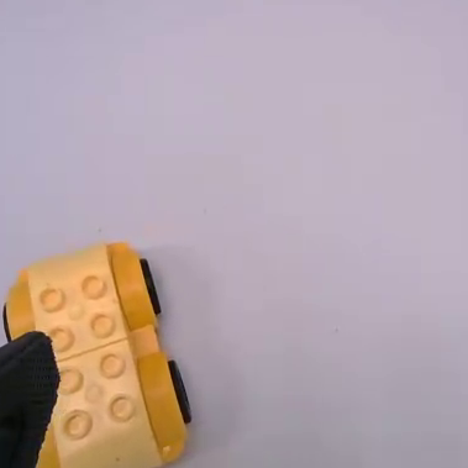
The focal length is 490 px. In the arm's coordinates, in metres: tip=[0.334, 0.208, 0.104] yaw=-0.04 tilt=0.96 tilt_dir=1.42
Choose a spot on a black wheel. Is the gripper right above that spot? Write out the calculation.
Black wheel: pixel (179, 389)
Where the gripper would land: (241, 406)
Error right in the picture ≈ -0.027 m
Error up in the picture ≈ 0.005 m
Picture right, in the arm's axes = (cos(yaw), sin(yaw)) = (cos(-0.04), sin(-0.04)) = (0.999, -0.040)
Picture up, in the arm's axes = (-sin(yaw), cos(yaw)) = (0.040, 0.999)
Move = error right × picture right + error up × picture up = -0.027 × (0.999, -0.040) + 0.005 × (0.040, 0.999) = (-0.027, 0.006) m
Goal = tip + move = (0.334, 0.208) + (-0.027, 0.006) = (0.307, 0.214) m
Length of the move = √((-0.027)² + 0.006²) = 0.028 m
Lined up (within 0.02 m)? 0.028 ≥ 0.02, so no
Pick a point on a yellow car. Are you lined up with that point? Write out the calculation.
Yellow car: pixel (122, 408)
Where the gripper would land: (241, 406)
Error right in the picture ≈ -0.047 m
Error up in the picture ≈ -0.004 m
Picture right, in the arm's axes = (cos(yaw), sin(yaw)) = (cos(-0.04), sin(-0.04)) = (0.999, -0.040)
Picture up, in the arm's axes = (-sin(yaw), cos(yaw)) = (0.040, 0.999)
Move = error right × picture right + error up × picture up = -0.047 × (0.999, -0.040) + (-0.004) × (0.040, 0.999) = (-0.047, -0.002) m
Goal = tip + move = (0.334, 0.208) + (-0.047, -0.002) = (0.287, 0.206) m
Length of the move = √((-0.047)² + (-0.002)²) = 0.047 m
Lined up (within 0.02 m)? 0.047 ≥ 0.02, so no
